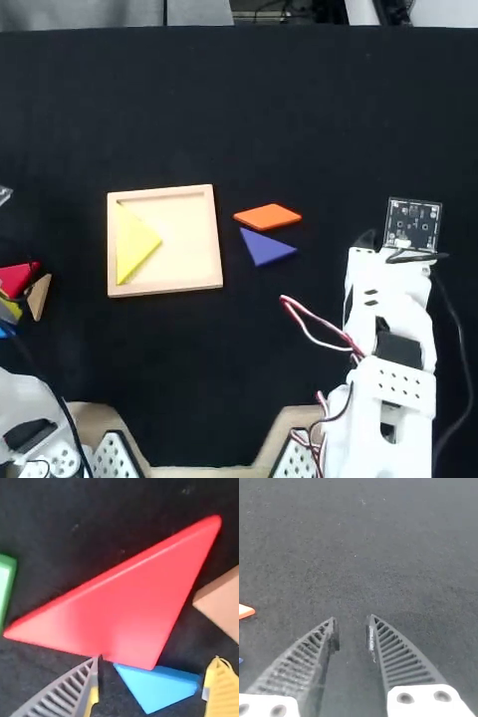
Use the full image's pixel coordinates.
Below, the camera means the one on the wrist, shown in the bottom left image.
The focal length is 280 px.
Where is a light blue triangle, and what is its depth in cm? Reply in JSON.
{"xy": [157, 687], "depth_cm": 13.3}
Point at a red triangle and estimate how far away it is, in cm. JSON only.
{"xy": [120, 604], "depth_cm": 11.4}
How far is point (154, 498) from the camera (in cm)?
10.6
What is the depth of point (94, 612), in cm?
11.6
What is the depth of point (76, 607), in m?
0.115
